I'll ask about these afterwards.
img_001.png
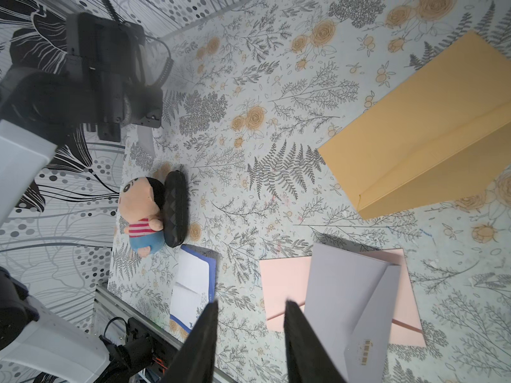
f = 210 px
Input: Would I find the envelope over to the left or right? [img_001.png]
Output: right
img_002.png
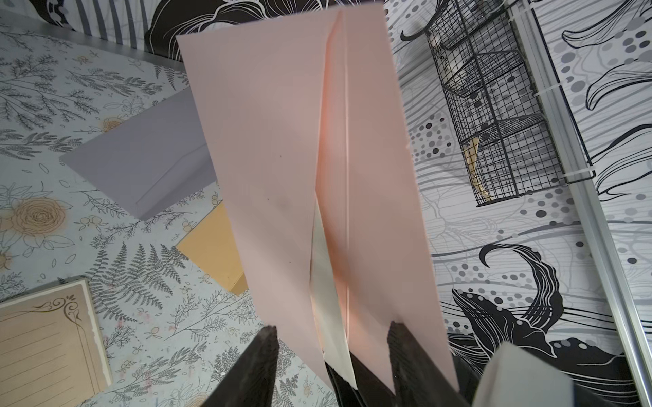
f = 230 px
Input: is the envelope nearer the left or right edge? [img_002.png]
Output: left
